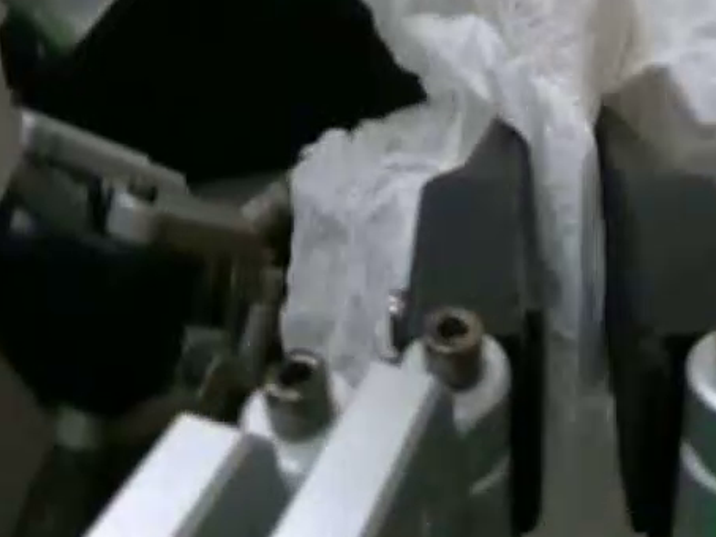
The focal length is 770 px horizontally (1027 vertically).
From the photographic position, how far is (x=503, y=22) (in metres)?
0.131

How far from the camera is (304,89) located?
0.630 meters

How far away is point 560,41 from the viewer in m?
0.124

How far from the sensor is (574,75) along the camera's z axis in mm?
122

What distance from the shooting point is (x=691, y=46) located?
13.0 centimetres

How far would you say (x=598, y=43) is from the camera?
125 mm

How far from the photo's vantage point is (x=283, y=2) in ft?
1.981
